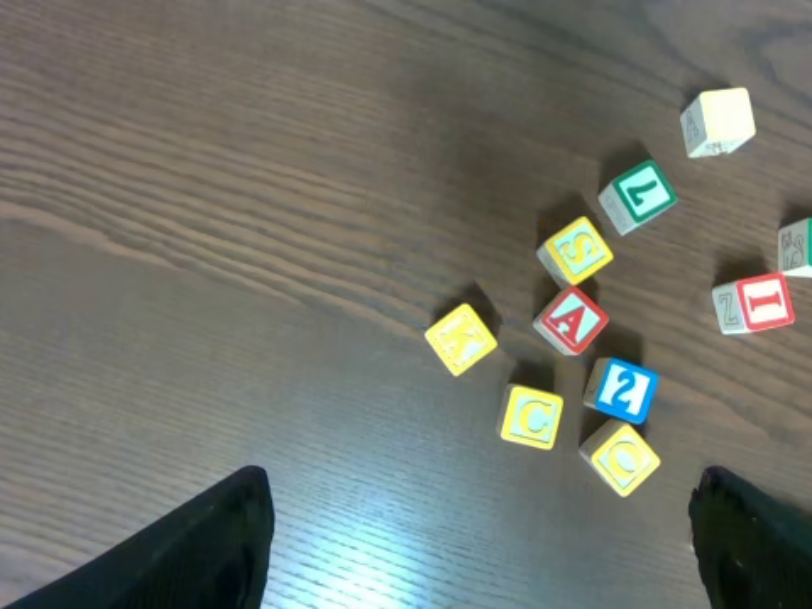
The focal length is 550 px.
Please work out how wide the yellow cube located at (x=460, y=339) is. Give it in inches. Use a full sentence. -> Edge to edge, the yellow cube located at (x=460, y=339) spans 1.2 inches.
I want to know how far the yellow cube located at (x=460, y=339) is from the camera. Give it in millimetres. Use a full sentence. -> Relative to the camera, the yellow cube located at (x=460, y=339) sits at a depth of 305 millimetres.
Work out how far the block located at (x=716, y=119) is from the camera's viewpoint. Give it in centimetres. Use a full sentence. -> The range from the camera to the block located at (x=716, y=119) is 32.5 centimetres.
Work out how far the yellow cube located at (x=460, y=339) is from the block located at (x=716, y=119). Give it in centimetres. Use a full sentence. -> The estimated distance from the block located at (x=716, y=119) to the yellow cube located at (x=460, y=339) is 20.0 centimetres.
